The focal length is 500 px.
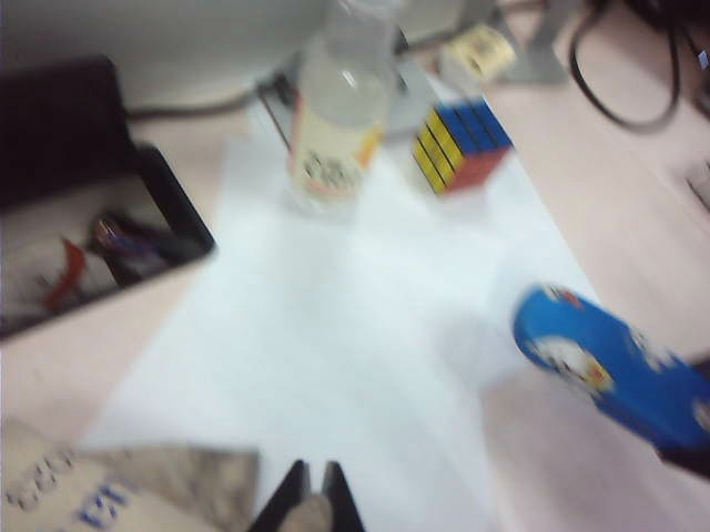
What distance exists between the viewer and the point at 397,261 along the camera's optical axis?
0.423 meters

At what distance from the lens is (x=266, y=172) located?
430 millimetres

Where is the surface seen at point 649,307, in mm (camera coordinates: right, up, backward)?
(269, -38, -478)

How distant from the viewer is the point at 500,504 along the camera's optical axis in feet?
1.149

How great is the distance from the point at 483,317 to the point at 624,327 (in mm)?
107

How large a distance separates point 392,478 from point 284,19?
1.234ft

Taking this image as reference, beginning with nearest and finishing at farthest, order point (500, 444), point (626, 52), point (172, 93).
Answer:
point (500, 444) → point (172, 93) → point (626, 52)

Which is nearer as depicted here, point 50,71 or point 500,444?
point 50,71

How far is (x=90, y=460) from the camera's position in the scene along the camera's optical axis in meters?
0.257

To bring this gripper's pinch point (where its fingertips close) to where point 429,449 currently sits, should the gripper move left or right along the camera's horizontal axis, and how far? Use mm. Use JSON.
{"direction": "right", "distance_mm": 55}

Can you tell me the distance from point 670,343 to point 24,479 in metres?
0.498

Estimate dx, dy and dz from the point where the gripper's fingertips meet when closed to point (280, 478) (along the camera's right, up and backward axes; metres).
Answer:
(-0.044, -0.095, -0.224)

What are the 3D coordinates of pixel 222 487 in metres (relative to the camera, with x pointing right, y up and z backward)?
(-0.077, -0.120, -0.276)

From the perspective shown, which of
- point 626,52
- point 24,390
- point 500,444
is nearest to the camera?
point 24,390

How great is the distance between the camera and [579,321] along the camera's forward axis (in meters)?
0.342

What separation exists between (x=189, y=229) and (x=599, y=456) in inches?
14.13

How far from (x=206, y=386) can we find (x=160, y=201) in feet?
0.494

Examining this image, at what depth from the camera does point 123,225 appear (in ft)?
1.221

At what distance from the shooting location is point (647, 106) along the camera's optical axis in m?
0.639

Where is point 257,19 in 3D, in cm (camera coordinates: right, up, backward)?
(-8.8, 20.5, -41.9)

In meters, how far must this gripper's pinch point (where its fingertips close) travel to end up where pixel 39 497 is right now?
0.224

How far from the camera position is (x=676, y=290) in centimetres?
49.8

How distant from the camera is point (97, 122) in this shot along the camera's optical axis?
0.352 meters

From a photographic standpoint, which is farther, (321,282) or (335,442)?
(321,282)

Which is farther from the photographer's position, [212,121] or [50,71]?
[212,121]

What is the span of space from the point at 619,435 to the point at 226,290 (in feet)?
1.073

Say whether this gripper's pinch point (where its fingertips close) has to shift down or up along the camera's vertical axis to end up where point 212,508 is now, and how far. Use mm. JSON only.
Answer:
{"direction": "down", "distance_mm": 90}
